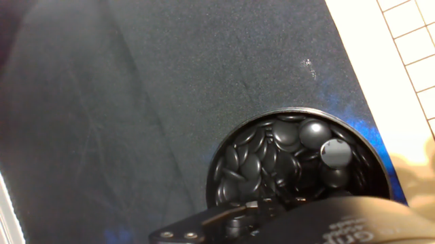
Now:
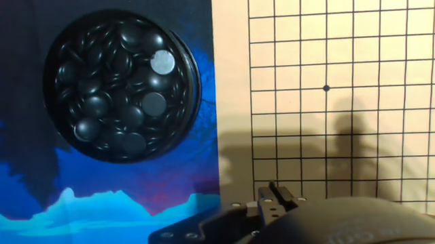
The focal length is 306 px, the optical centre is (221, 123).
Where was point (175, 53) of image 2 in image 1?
[347, 137]
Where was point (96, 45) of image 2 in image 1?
[251, 157]
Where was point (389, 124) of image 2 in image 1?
out of view
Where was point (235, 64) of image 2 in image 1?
[405, 121]
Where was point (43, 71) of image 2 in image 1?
[206, 202]
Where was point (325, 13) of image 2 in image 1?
out of view
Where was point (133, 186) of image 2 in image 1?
out of view
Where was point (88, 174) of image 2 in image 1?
out of view
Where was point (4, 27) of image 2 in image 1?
[141, 162]
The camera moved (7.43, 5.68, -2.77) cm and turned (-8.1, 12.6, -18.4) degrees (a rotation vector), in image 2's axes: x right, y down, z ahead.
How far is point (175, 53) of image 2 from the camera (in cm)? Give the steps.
Match in image 1: (347, 137)
Lens distortion: small
Without the rotation = (347, 137) rotated by (8.1, -12.6, 18.4) degrees = (271, 121)
Shift in x = 271 − 175 = 96 px
Pixels from centre = 271 − 221 = 50 px
Depth = (focal length × move right − pixels from centre × move ahead) ÷ shift = (306 × 7.43 − 50 × (-2.77)) ÷ 96 = (2273.58 − (-138.5)) ÷ 96 = 2412.08 ÷ 96 = 25.1 cm
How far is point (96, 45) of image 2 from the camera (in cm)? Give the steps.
Match in image 1: (251, 157)
Lens distortion: small
Without the rotation = (251, 157) rotated by (8.1, -12.6, 18.4) degrees = (179, 111)
Shift in x = 179 − 96 = 83 px
Pixels from centre = 179 − 221 = -42 px
Depth = (focal length × move right − pixels from centre × move ahead) ÷ shift = (306 × 7.43 − (-42) × (-2.77)) ÷ 83 = (2273.58 − 116.34) ÷ 83 = 2157.24 ÷ 83 = 26.0 cm
